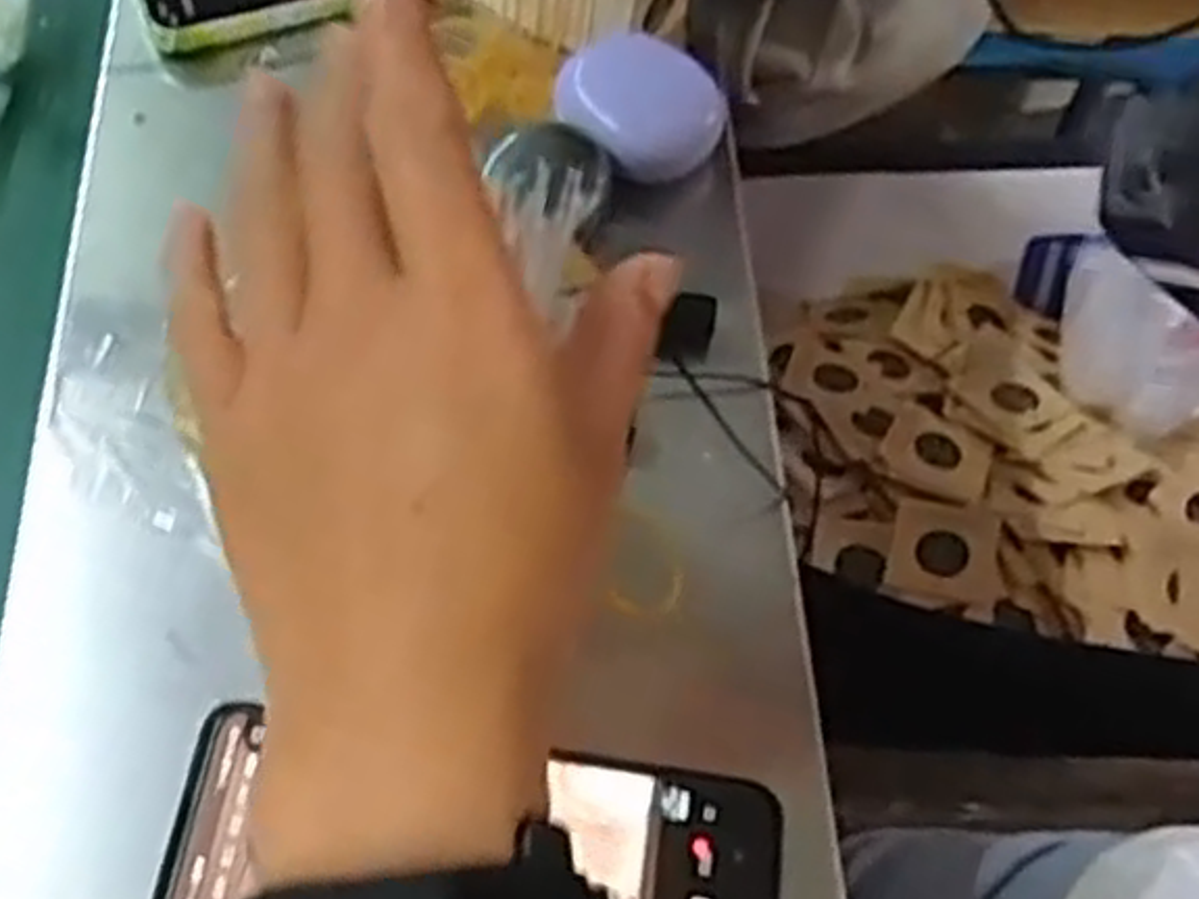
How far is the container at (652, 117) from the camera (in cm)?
49.0
